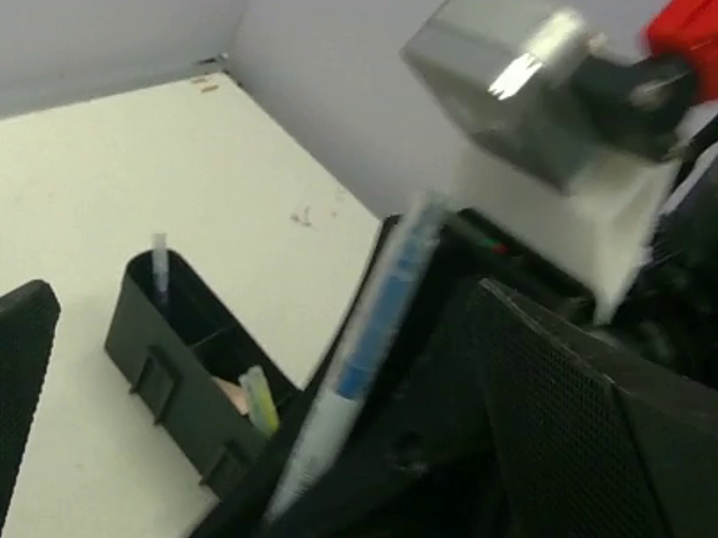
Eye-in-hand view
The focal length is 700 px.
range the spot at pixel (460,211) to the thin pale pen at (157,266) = 14.7 inches
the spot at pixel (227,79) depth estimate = 35.8 inches
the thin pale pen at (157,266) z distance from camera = 20.6 inches
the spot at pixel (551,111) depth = 6.0 inches
